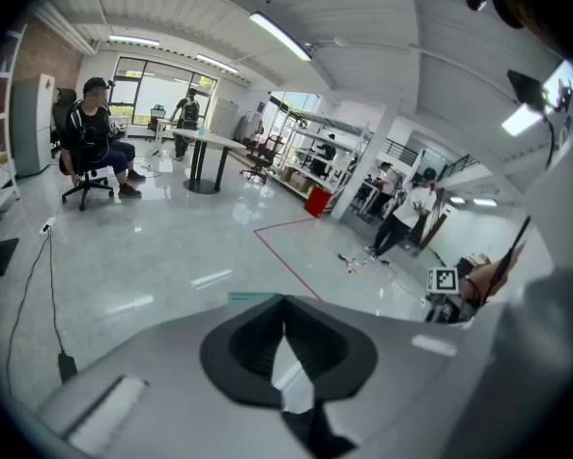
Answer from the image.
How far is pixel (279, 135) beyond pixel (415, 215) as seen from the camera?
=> 1.1 m
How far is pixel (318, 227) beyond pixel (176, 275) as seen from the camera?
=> 1.3 m
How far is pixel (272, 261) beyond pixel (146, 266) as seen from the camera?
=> 0.5 m
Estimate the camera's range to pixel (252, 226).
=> 1.5 m
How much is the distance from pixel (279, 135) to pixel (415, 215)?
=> 2.7 m
